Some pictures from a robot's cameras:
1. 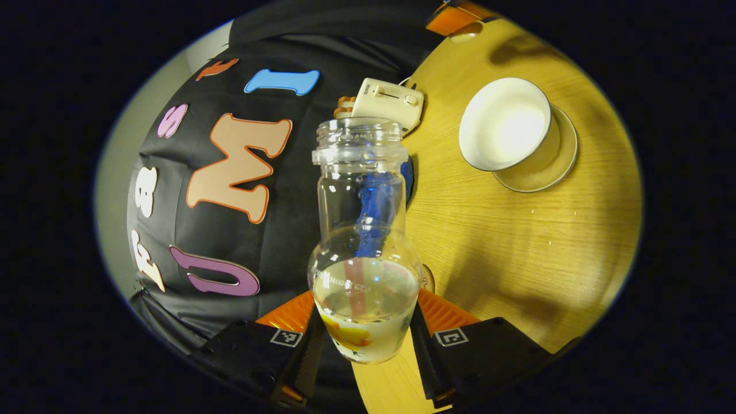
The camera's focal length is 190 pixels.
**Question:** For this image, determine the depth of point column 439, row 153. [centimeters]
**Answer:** 27.4

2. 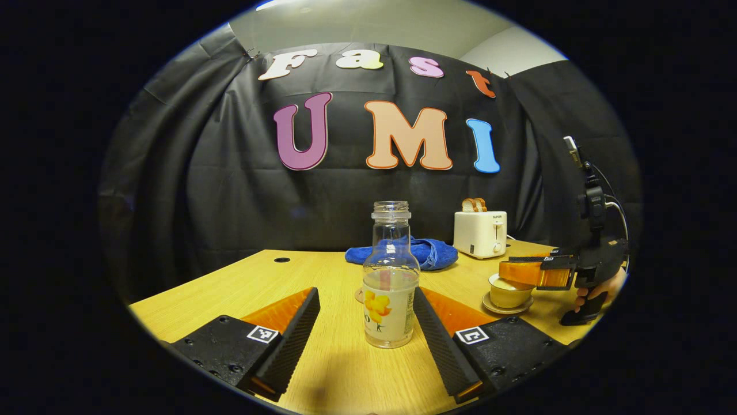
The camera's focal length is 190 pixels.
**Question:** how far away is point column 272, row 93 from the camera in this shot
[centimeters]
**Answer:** 58.5

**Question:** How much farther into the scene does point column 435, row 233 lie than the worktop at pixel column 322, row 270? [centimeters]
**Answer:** 20.4

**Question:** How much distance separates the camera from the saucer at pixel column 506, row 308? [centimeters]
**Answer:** 17.1

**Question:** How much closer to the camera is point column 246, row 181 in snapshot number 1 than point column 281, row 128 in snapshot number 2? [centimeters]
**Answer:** 14.2

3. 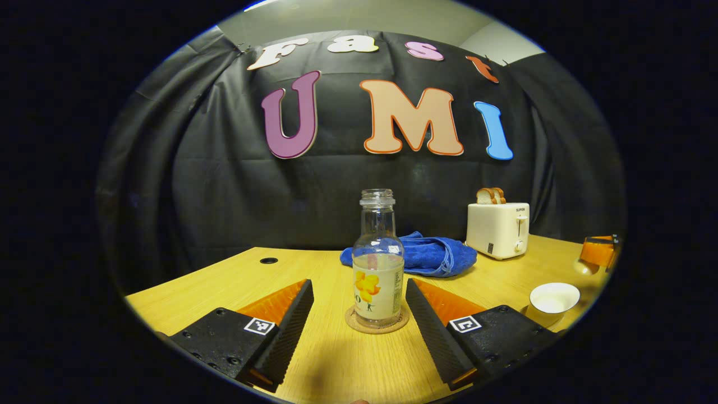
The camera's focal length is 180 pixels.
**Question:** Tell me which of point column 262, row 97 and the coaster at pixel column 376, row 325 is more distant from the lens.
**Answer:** point column 262, row 97

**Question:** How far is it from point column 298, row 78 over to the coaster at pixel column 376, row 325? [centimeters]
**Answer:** 81.1

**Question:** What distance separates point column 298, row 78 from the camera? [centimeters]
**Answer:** 47.9

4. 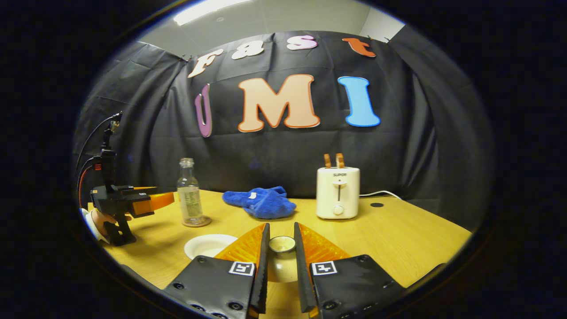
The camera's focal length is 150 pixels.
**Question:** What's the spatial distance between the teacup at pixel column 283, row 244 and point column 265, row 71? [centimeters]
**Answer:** 82.4

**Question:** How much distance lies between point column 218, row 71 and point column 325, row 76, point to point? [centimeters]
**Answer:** 67.2

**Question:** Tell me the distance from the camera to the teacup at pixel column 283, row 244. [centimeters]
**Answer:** 10.6

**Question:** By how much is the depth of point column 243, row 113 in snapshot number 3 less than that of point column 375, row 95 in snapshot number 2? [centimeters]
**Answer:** 11.3

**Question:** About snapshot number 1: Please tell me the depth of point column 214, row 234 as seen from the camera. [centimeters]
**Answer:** 44.2

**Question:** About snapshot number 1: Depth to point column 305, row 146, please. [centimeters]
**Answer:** 49.9

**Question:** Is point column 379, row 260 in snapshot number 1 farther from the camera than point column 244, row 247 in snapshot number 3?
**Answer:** No

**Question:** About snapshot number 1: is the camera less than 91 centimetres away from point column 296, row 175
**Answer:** Yes

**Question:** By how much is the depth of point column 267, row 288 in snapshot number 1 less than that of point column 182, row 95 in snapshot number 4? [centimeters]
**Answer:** 11.9

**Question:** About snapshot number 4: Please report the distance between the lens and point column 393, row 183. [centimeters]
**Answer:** 51.5

